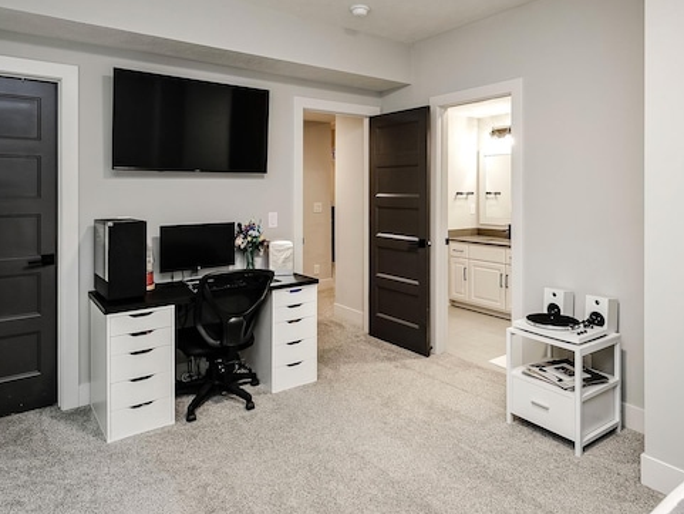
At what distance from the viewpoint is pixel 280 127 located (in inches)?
159

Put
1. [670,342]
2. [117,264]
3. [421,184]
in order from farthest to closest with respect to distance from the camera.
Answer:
1. [421,184]
2. [117,264]
3. [670,342]

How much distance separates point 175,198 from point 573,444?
293 centimetres

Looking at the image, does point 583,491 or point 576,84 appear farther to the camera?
point 576,84

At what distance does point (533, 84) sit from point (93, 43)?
2.85 metres

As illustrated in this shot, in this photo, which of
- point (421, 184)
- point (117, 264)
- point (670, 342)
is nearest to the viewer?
point (670, 342)

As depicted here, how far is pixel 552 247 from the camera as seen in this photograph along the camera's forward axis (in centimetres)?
335

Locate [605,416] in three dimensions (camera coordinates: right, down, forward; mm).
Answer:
(1481, 896, 2838)

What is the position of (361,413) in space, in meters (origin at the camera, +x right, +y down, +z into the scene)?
(0.12, 0.97, 3.14)

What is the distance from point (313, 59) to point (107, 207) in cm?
178

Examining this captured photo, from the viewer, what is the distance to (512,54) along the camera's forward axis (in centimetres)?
350

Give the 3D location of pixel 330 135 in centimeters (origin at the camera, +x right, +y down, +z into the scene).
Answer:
(-15, -163, 682)

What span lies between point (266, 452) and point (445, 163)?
269cm

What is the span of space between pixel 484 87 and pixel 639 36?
3.59 feet

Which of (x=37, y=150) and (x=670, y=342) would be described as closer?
(x=670, y=342)

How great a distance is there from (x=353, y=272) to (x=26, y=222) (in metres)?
2.96

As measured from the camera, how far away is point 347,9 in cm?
347

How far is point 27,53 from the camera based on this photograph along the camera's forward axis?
2994mm

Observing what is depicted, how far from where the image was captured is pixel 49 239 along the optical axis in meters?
3.17

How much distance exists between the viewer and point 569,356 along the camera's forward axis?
3.28m

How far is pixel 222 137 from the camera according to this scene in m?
3.66

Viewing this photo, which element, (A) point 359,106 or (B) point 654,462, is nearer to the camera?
(B) point 654,462

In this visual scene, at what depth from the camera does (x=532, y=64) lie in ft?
11.1
